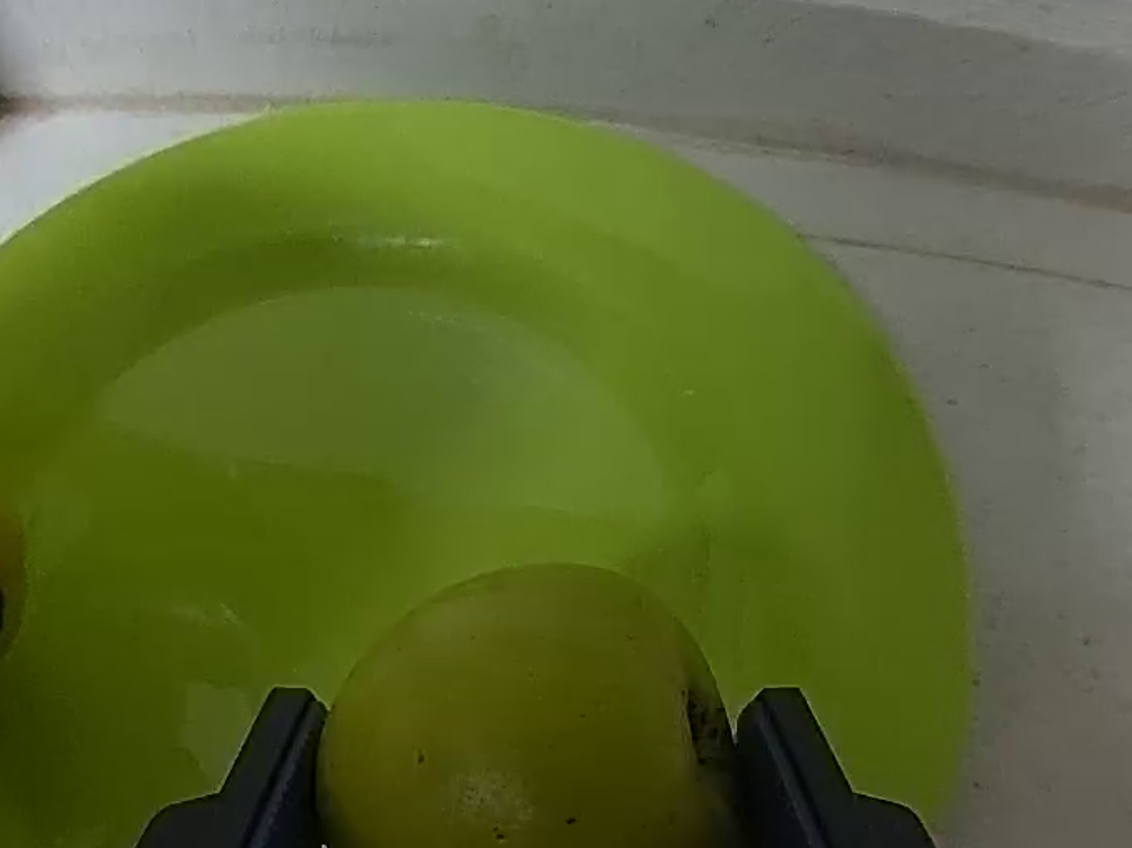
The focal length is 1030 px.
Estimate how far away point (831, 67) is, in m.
0.22
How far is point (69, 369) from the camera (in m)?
0.20
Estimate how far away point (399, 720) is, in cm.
10.0
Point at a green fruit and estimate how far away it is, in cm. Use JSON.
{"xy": [522, 773], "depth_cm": 9.3}
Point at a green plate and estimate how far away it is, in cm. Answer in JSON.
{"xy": [319, 367], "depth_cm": 20.4}
